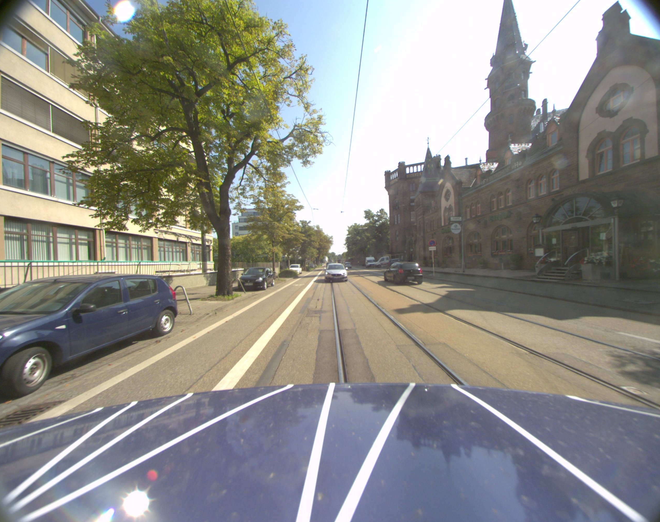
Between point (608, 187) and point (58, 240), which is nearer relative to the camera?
point (608, 187)

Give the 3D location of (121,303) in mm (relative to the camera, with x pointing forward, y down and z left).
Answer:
(4680, 836, 4082)

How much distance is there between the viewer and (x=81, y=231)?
1756cm

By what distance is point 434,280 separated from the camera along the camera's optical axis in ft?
61.7

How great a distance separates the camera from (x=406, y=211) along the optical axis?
53.3 metres

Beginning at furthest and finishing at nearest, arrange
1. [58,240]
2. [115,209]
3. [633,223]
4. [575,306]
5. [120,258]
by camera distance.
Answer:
[120,258] > [58,240] > [633,223] > [115,209] > [575,306]

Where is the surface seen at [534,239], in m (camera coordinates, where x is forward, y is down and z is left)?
(17.77, -1.64, -15.56)

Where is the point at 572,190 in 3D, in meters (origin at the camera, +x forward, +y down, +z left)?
(14.09, -4.19, -14.59)

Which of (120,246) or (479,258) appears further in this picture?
(479,258)

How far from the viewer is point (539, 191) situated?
55.7 ft

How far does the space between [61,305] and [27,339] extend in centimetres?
76

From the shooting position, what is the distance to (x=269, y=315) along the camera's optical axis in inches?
311

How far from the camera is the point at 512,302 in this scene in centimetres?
868

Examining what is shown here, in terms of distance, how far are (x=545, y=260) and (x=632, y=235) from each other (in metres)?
3.37

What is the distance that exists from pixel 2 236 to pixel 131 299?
51.1 feet

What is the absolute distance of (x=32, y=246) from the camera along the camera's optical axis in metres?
14.7

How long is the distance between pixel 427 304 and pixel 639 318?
5.44m

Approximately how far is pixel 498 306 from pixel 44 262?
82.3 ft

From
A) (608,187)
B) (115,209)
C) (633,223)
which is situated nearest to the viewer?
(115,209)

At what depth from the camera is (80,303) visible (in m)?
3.96

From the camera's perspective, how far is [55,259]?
15.9 meters

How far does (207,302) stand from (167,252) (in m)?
21.8

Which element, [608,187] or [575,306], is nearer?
[575,306]
